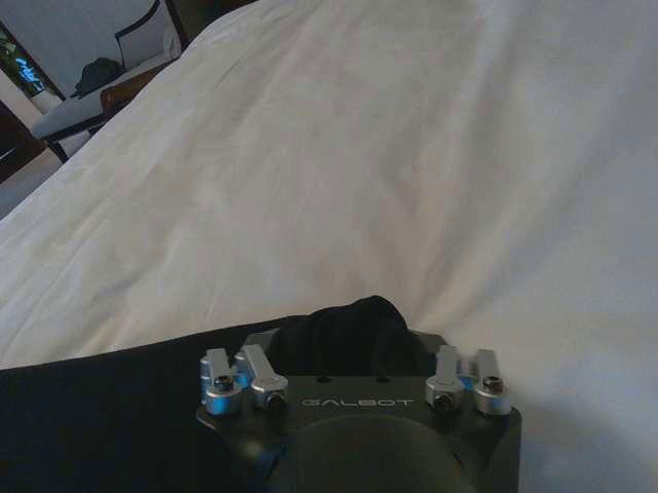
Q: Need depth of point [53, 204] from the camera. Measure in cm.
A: 54 cm or so.
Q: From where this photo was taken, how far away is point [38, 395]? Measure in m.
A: The camera is 0.26 m from point [38, 395].
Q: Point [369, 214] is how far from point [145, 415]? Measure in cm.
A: 18 cm or so.
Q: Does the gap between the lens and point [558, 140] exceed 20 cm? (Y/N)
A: Y
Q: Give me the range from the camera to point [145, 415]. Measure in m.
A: About 0.22 m.
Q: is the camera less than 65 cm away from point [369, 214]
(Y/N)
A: Y
